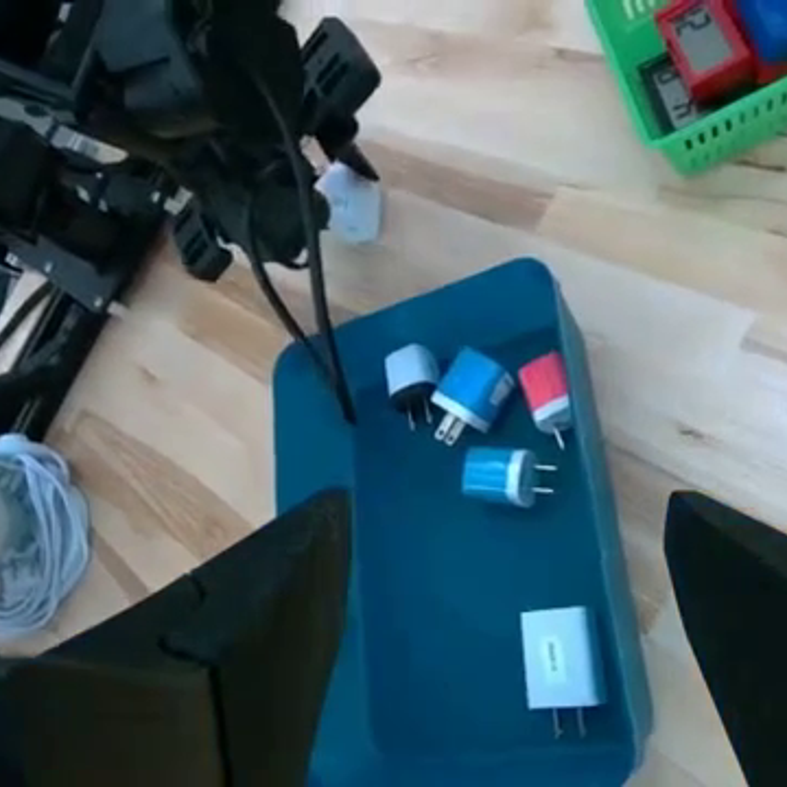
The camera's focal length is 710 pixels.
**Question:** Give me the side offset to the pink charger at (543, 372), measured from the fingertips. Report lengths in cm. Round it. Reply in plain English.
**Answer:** The side offset from the fingertips to the pink charger at (543, 372) works out to 4 centimeters right.

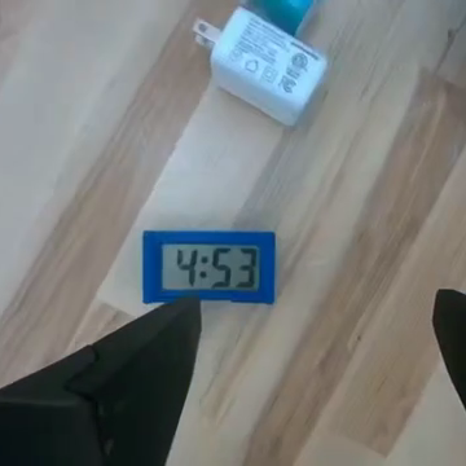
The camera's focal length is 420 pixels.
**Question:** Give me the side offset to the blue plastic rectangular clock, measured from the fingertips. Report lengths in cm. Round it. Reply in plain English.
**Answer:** The side offset from the fingertips to the blue plastic rectangular clock works out to 4 centimeters left.

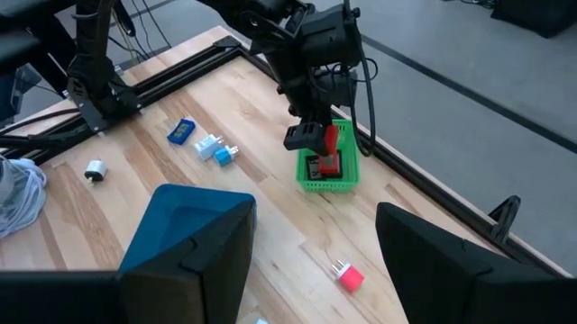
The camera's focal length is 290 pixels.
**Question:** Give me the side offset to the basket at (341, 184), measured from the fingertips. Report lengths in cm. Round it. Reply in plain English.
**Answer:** The side offset from the fingertips to the basket works out to 8 centimeters right.

